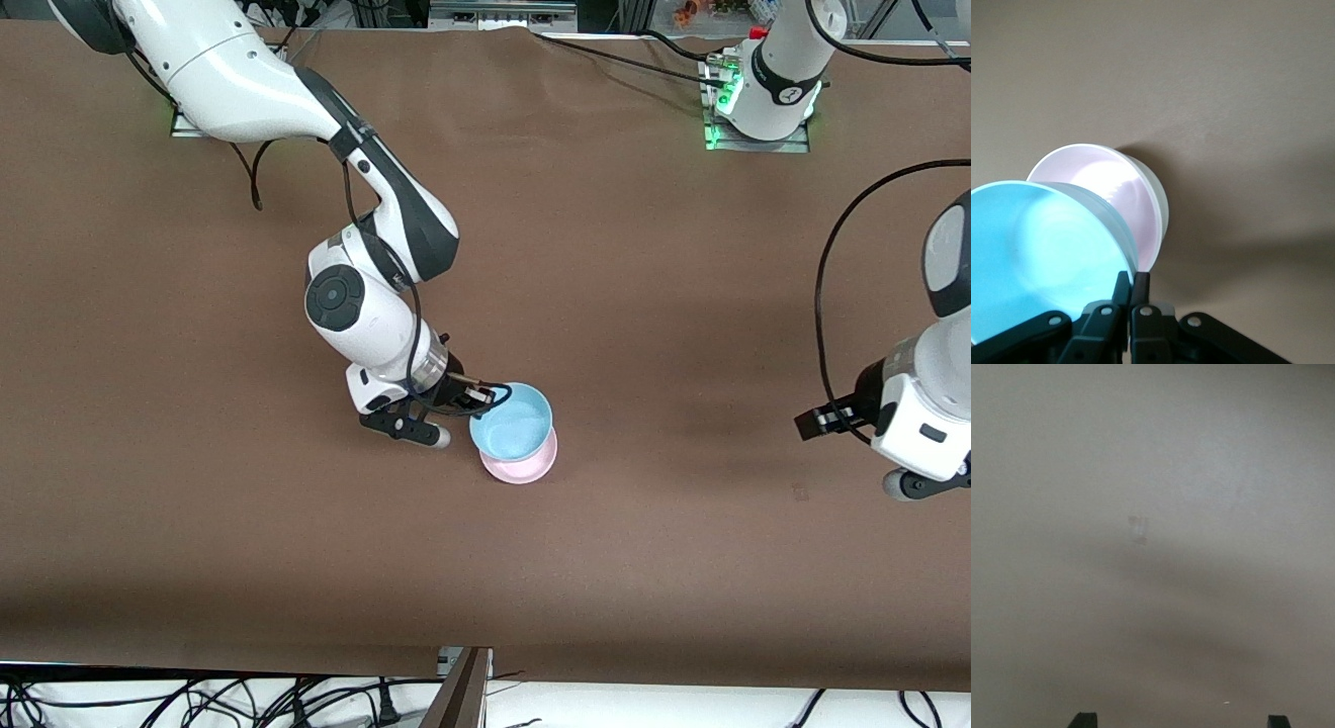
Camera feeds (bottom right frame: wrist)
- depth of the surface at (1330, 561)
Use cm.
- Depth: 43.2 centimetres.
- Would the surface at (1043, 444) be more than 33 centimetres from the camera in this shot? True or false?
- true
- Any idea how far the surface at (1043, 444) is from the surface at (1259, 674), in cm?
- Just about 34.6 centimetres.
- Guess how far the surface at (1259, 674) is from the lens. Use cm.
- 45.6 centimetres from the camera.
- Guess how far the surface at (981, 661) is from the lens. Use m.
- Estimated at 0.498 metres.
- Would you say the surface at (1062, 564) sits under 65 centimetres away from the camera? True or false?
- true
